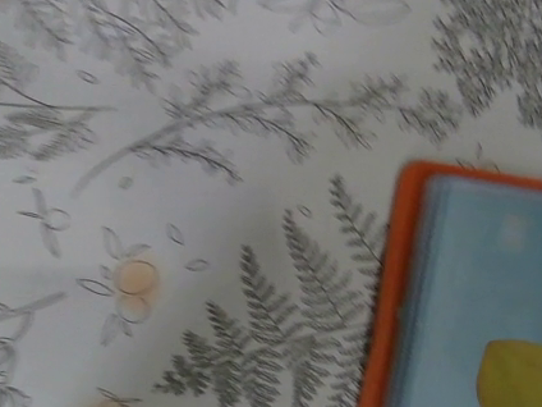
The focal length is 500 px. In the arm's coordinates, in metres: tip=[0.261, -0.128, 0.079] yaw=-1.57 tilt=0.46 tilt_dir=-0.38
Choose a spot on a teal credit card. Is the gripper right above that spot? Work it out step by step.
Teal credit card: at (501, 250)
Where the gripper would land: (190, 289)
Offset right in the picture ≈ 0.102 m
Offset up in the picture ≈ 0.011 m
Picture right, in the arm's axes = (cos(yaw), sin(yaw)) = (cos(-1.57), sin(-1.57)) = (0.001, -1.000)
Picture up, in the arm's axes = (-sin(yaw), cos(yaw)) = (1.000, 0.001)
Move = offset right × picture right + offset up × picture up = 0.102 × (0.001, -1.000) + 0.011 × (1.000, 0.001) = (0.011, -0.102) m
Target = tip + move = (0.261, -0.128) + (0.011, -0.102) = (0.272, -0.230) m
Length of the move = √(0.011² + (-0.102)²) = 0.103 m
Lined up (within 0.02 m)? 0.103 ≥ 0.02, so no
